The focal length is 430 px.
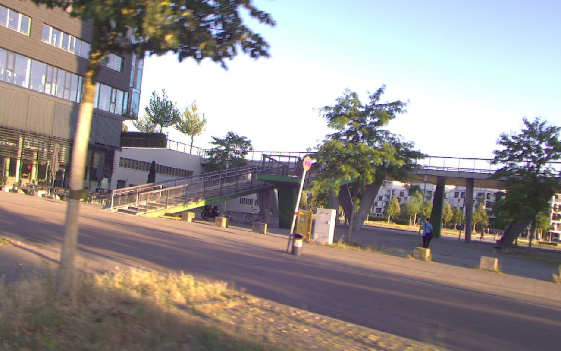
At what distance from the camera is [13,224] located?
47.4ft

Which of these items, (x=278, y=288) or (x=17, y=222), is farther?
(x=17, y=222)

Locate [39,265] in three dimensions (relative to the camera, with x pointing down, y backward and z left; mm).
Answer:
(1597, -7742, 4432)

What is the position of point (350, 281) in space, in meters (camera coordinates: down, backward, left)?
(2.48, -10.14, -1.70)

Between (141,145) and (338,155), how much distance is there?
112 ft

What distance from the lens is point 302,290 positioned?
28.0 feet

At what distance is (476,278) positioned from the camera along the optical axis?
1310 centimetres

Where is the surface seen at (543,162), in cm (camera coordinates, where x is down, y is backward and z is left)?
(-88, -3049, -1880)

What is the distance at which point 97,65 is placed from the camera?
15.4 ft

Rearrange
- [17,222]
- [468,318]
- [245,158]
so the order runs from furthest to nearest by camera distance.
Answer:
1. [245,158]
2. [17,222]
3. [468,318]

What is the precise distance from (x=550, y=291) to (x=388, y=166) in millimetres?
8710

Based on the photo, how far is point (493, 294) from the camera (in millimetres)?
10353

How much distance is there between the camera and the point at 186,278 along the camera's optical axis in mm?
8413

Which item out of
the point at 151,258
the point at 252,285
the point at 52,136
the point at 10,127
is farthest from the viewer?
the point at 52,136

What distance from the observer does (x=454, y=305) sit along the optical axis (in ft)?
28.6

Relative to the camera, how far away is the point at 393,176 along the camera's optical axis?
19.5 m

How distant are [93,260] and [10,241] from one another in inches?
118

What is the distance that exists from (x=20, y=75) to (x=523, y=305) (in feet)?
155

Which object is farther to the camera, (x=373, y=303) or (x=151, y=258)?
(x=151, y=258)

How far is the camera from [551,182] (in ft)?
95.8

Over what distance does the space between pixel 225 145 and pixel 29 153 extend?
676 inches

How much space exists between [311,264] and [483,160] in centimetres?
2993

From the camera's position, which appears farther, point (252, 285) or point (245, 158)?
point (245, 158)
